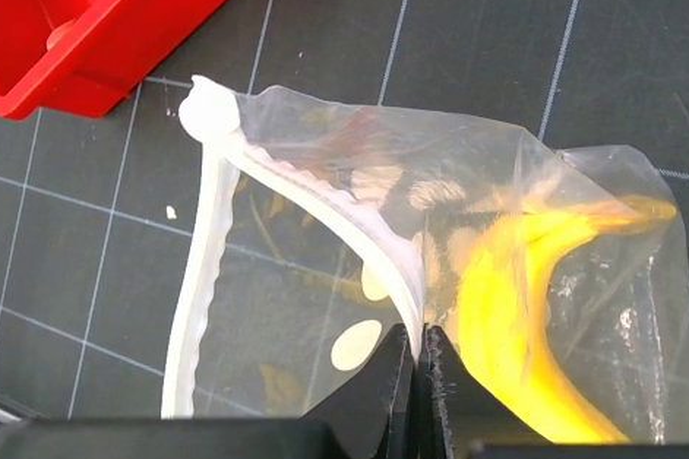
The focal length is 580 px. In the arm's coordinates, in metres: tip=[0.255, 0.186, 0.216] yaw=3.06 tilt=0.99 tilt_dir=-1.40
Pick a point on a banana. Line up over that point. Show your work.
Banana: pixel (506, 354)
Where the gripper would land: (541, 322)
Offset right in the image ~ -0.018 m
Offset up in the image ~ -0.018 m
Image right, in the arm's axes = (cos(yaw), sin(yaw)) = (cos(3.06), sin(3.06)) = (-0.997, 0.082)
Image up, in the arm's axes = (-sin(yaw), cos(yaw)) = (-0.082, -0.997)
Move = offset right * image right + offset up * image up = -0.018 * (-0.997, 0.082) + (-0.018) * (-0.082, -0.997) = (0.019, 0.016) m
Target = tip + move = (0.255, 0.186) + (0.019, 0.016) = (0.274, 0.202) m
Length of the move = sqrt(0.019**2 + 0.016**2) = 0.025 m
Lined up already (within 0.02 m)? 0.025 >= 0.02, so no
